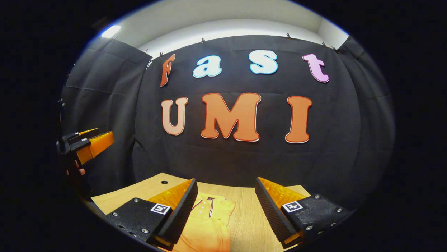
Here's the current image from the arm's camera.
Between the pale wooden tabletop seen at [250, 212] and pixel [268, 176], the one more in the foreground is the pale wooden tabletop seen at [250, 212].
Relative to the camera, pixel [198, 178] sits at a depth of 0.74 meters.
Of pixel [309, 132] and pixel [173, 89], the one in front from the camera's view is pixel [309, 132].
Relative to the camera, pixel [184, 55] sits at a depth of 0.79 meters.
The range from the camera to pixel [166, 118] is 0.80 meters.
